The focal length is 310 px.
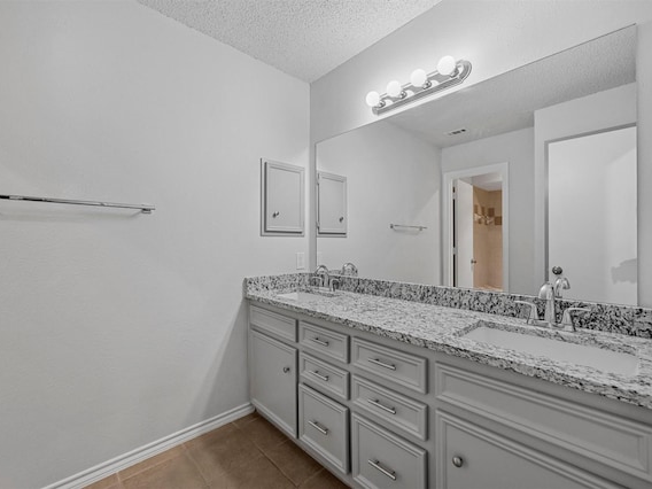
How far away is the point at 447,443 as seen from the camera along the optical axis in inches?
42.2

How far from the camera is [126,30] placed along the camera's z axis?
64.0 inches

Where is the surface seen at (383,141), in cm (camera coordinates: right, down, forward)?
(38, -67, 200)

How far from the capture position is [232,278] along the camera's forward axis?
206 centimetres

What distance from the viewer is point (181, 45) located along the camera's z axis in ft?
5.99

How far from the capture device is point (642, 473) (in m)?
0.71

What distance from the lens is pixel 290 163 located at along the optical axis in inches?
92.7

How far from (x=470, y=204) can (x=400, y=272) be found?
57 centimetres

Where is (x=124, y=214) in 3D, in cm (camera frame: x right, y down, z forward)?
(-106, -16, 161)

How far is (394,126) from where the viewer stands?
6.33ft

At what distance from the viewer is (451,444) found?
1.06 meters

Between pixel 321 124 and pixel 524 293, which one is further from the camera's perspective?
pixel 321 124

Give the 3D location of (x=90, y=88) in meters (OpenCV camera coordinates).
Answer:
(-1.17, -0.77, 1.51)

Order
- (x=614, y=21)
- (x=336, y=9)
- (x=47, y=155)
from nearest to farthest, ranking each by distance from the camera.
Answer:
(x=614, y=21), (x=47, y=155), (x=336, y=9)

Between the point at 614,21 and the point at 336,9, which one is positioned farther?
the point at 336,9

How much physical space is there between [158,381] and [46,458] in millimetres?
519

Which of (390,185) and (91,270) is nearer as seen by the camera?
(91,270)

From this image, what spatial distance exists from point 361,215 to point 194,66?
1401 millimetres

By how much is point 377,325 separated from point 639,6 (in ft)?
4.91

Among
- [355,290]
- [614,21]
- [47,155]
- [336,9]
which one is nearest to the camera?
[614,21]

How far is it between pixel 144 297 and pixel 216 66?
150 cm

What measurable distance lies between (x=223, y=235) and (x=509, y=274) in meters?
1.63

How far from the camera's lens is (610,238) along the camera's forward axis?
121 cm
